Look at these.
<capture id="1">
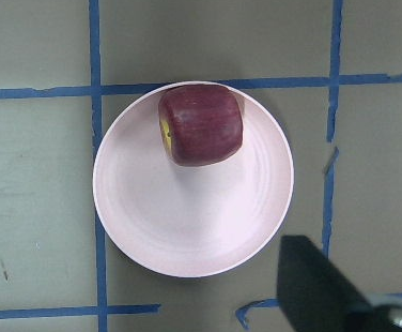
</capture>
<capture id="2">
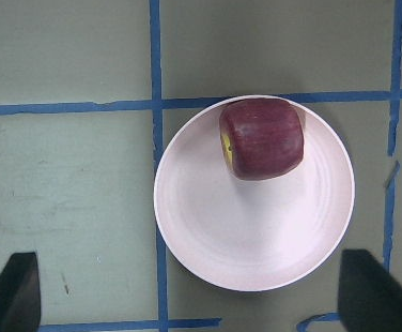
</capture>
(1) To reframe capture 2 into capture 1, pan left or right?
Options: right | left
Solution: right
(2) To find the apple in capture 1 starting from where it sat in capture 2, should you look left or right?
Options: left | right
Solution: left
